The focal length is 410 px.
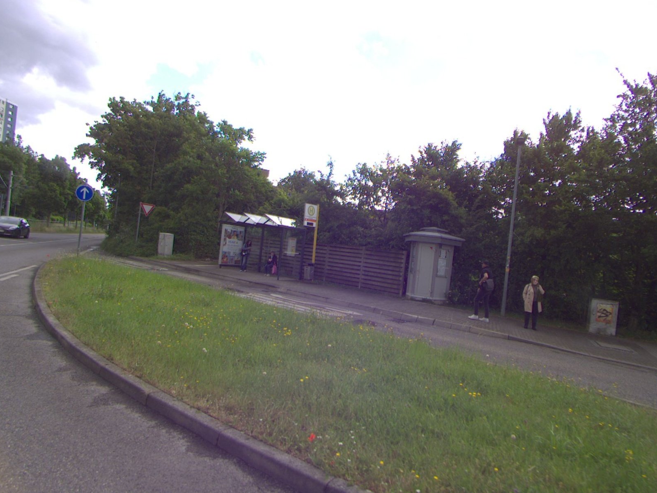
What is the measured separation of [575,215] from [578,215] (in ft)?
0.59

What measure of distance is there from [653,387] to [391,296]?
9.90 meters

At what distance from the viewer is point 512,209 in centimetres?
1543

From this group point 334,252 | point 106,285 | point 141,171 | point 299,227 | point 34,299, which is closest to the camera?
point 34,299

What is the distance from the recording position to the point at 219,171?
23.8 metres

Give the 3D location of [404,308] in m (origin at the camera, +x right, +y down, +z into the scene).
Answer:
(2.45, 1.92, 12.85)

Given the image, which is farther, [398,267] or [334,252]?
[334,252]

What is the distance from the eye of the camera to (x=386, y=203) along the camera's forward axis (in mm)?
19387

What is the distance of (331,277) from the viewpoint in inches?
734

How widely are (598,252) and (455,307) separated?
6601 millimetres

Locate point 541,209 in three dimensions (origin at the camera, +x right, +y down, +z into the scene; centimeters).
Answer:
(782, -129, 1440)

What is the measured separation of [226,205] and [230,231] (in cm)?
507

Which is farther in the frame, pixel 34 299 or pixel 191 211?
pixel 191 211

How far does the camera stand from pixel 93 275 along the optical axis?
1130cm

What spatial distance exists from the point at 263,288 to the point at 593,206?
12673 millimetres

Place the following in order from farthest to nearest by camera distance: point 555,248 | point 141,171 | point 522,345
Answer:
point 141,171, point 555,248, point 522,345

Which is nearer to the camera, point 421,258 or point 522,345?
point 522,345

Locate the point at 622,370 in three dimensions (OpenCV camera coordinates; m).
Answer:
(6.36, 2.57, 8.32)

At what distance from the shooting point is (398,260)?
16.4 meters

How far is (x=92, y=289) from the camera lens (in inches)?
348

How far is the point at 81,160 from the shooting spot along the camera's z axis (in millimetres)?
35728

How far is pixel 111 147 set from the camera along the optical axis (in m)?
35.7

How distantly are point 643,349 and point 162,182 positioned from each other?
2794 cm
